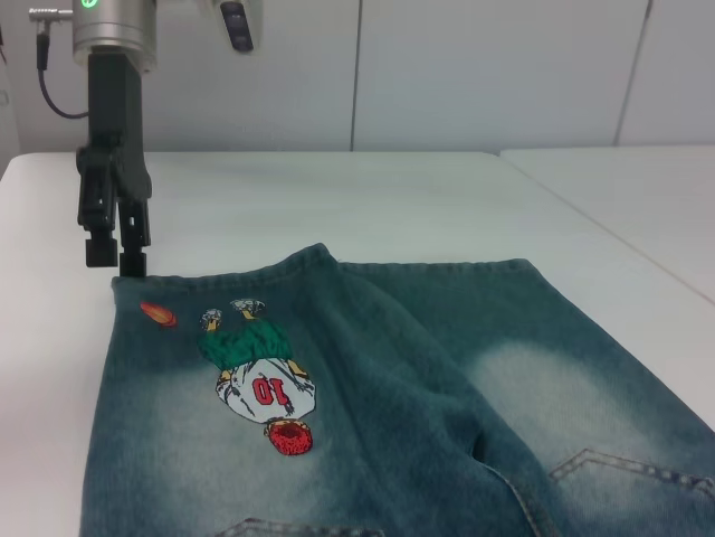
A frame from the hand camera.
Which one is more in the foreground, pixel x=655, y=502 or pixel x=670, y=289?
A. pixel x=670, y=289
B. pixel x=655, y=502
B
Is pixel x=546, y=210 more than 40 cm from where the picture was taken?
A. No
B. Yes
B
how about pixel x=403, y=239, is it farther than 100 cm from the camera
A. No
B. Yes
A
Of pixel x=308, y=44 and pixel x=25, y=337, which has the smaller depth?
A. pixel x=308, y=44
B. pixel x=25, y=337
B
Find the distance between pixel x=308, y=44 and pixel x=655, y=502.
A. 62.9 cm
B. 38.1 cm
A
